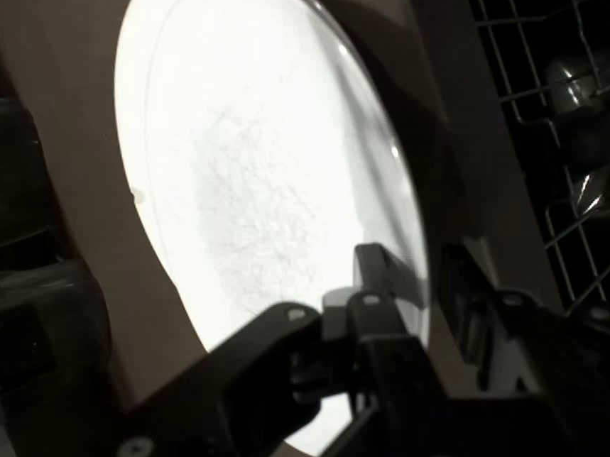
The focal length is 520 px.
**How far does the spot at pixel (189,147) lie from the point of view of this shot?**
approx. 28.3 centimetres

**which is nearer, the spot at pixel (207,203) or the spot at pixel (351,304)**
the spot at pixel (351,304)

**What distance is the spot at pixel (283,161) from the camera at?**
approx. 22.8 centimetres

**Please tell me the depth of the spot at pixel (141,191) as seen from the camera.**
approx. 32.3 centimetres

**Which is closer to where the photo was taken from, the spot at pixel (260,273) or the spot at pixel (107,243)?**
the spot at pixel (260,273)

